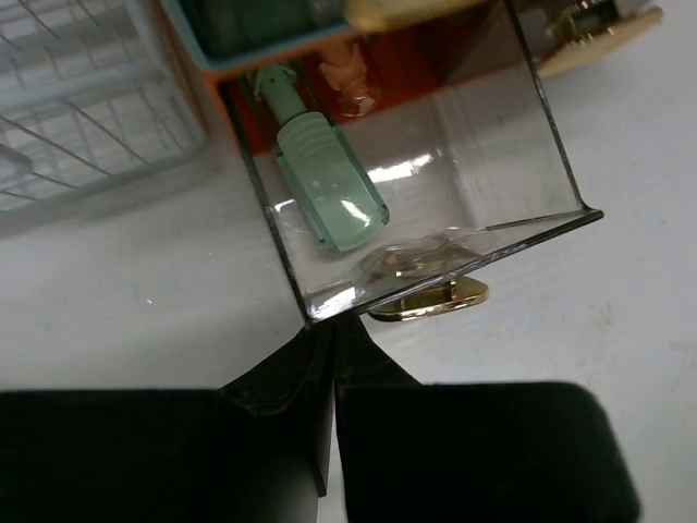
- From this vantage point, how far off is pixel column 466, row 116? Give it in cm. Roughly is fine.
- 18 cm
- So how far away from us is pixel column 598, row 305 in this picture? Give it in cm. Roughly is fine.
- 18 cm
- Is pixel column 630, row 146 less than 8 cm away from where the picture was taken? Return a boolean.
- False
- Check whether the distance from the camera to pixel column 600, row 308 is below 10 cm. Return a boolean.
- False
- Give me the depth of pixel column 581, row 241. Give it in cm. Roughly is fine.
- 18 cm
